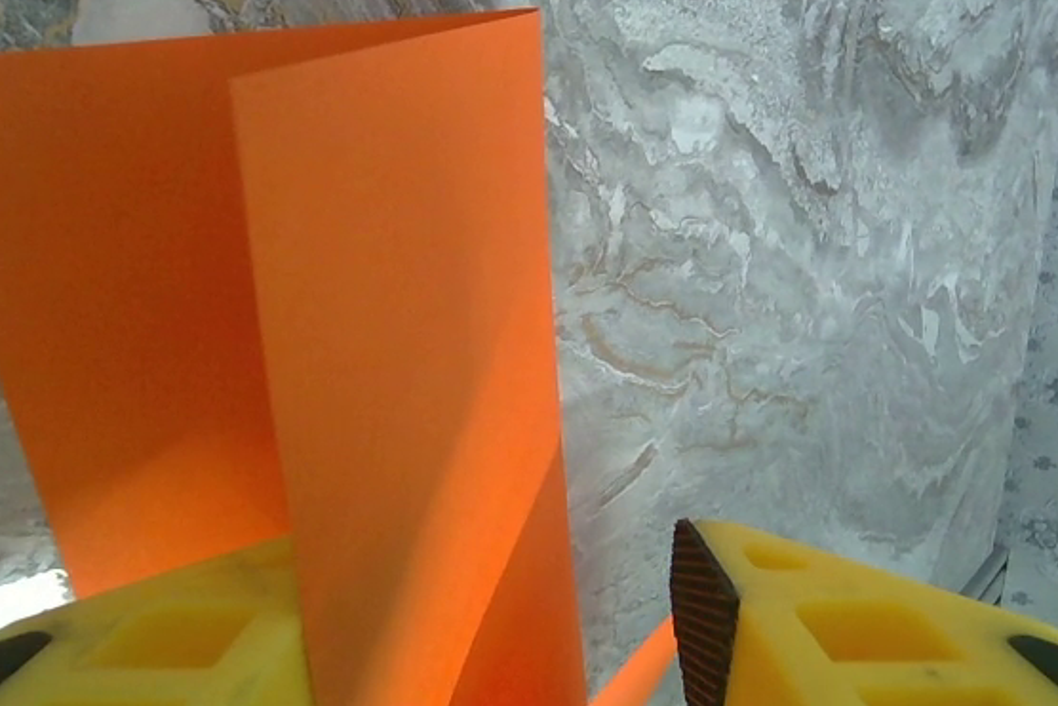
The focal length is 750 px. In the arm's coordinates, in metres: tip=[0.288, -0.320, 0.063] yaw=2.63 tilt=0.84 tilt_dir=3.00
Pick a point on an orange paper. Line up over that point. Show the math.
Orange paper: at (170, 318)
Spot straight below the gripper: (317, 452)
Gap right in the image ≈ -0.024 m
Gap up in the image ≈ 0.029 m
Image right, in the arm's axes = (cos(yaw), sin(yaw)) = (cos(2.63), sin(2.63)) = (-0.872, 0.490)
Image up, in the arm's axes = (-sin(yaw), cos(yaw)) = (-0.490, -0.872)
Move = gap right × image right + gap up × image up = -0.024 × (-0.872, 0.490) + 0.029 × (-0.490, -0.872) = (0.007, -0.037) m
Goal = tip + move = (0.288, -0.320) + (0.007, -0.037) = (0.295, -0.357) m
Distance to move = √(0.007² + (-0.037)²) = 0.038 m
Lined up already (within 0.02 m)? 0.038 ≥ 0.02, so no
